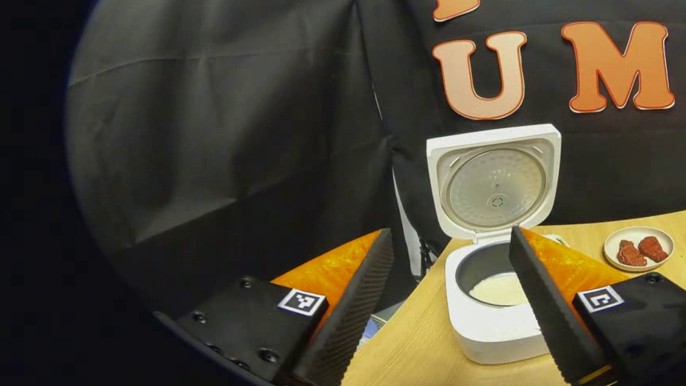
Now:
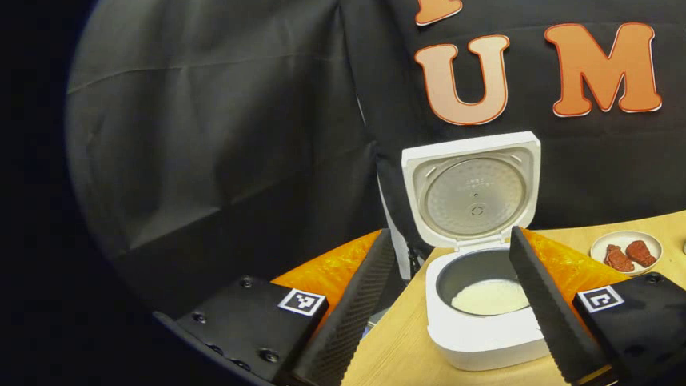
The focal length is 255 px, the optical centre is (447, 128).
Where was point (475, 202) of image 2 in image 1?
[496, 193]
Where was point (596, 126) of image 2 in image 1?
[611, 123]
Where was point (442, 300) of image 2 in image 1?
[462, 291]
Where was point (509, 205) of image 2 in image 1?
[528, 197]
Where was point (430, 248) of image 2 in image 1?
[446, 241]
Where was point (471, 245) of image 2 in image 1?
[490, 237]
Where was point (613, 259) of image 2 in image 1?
[626, 254]
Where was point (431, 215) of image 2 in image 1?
[452, 205]
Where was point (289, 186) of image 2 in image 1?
[305, 178]
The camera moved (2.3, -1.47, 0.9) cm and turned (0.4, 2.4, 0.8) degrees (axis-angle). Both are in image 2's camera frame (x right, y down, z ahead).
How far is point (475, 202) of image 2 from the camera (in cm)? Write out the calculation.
In image 1: (496, 193)
Lens distortion: too large to triangulate
Depth by eye ≈ 45.2 cm
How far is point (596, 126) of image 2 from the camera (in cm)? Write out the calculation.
In image 1: (611, 123)
Lens distortion: too large to triangulate
Depth by eye ≈ 69.9 cm
